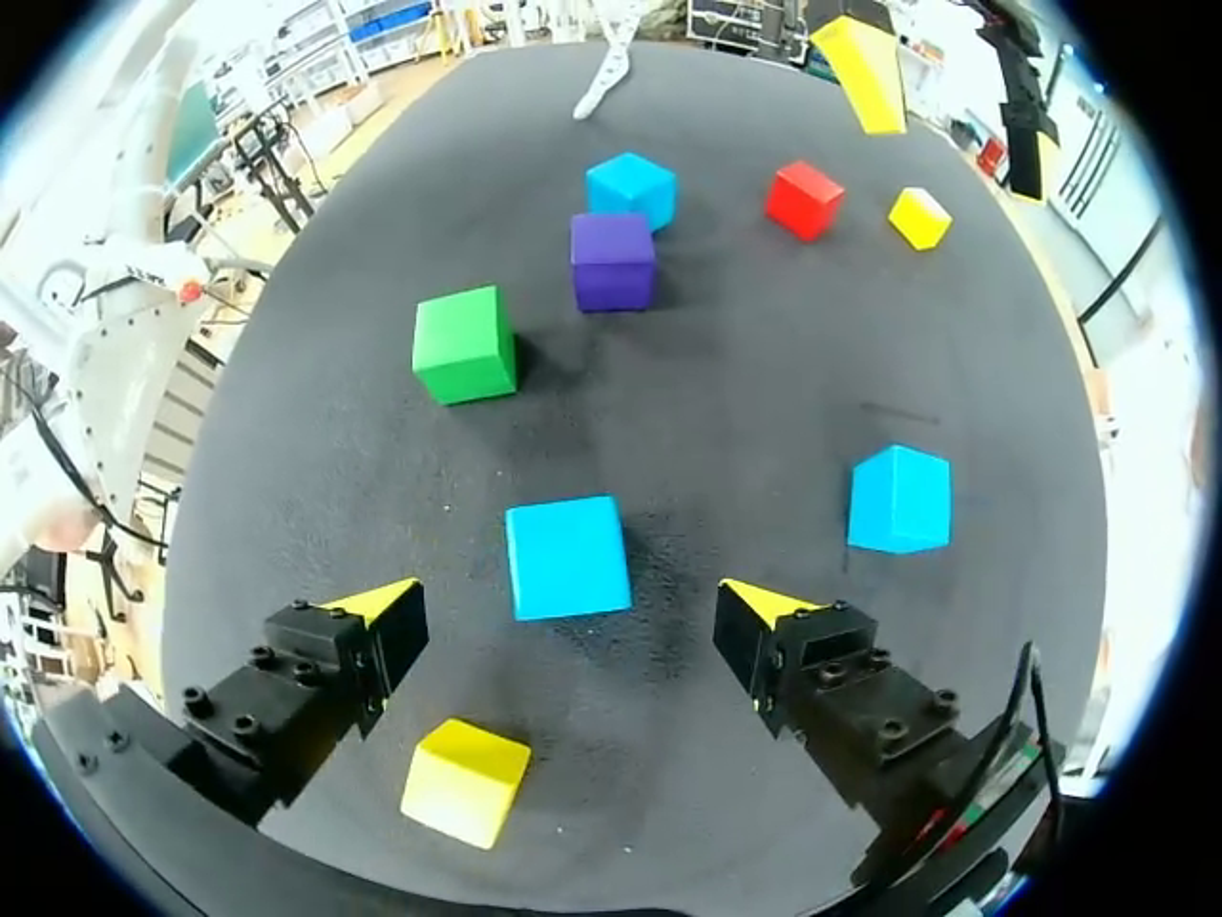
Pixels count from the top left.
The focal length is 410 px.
Comparing the red cube at x=804, y=201 with the small light blue cube at x=566, y=545, the object at greater depth is the red cube.
The width across the small light blue cube at x=566, y=545 works out to 2.9 cm.
Seen from the camera, the purple cube at x=613, y=258 lies at a depth of 13.3 cm.
The camera's distance to the green cube at x=464, y=362 comes out to 12.4 cm.
